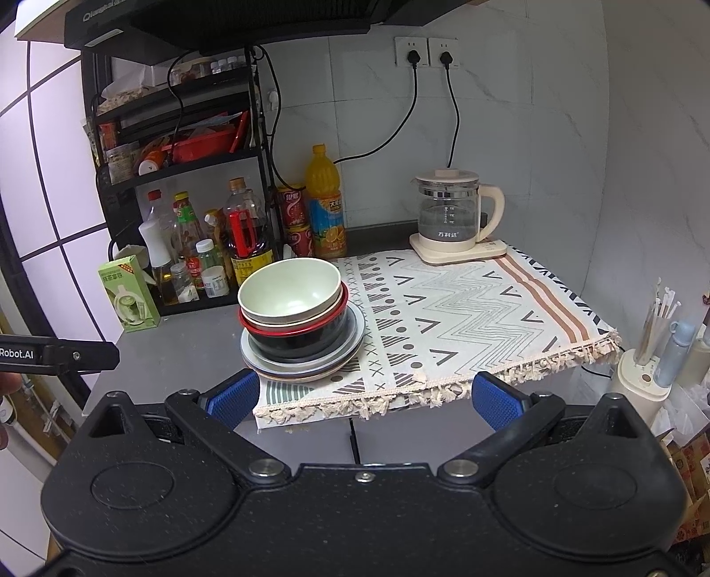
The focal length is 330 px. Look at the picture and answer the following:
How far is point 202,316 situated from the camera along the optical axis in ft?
2.08

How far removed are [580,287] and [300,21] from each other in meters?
1.31

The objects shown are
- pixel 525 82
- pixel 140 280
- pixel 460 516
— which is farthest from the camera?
pixel 525 82

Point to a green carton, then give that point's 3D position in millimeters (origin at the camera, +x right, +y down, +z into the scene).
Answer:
(129,295), at (-486, 4, 558)

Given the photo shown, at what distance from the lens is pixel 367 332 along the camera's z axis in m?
0.54

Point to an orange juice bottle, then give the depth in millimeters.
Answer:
[326, 208], 719 millimeters

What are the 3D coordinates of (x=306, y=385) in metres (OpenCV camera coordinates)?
(-0.081, 0.128, 0.443)

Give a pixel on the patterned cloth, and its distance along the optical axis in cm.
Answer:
(466, 319), 55.3 cm

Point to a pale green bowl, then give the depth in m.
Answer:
(290, 284), 0.511 m

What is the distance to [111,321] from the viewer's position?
844mm

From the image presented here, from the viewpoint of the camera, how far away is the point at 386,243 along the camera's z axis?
2.716 feet

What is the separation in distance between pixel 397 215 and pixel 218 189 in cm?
46.4

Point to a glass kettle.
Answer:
(452,217)

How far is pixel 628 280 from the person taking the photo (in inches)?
35.15

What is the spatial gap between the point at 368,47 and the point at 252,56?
27.6 cm

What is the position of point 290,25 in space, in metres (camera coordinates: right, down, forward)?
(-0.154, -0.554, 0.505)

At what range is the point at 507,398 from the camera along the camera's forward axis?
9.9 cm

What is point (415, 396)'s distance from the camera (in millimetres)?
444

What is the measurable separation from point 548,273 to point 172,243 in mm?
831

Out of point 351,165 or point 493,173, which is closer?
point 351,165

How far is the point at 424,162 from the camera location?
79.3cm

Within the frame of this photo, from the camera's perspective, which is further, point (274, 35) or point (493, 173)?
point (493, 173)
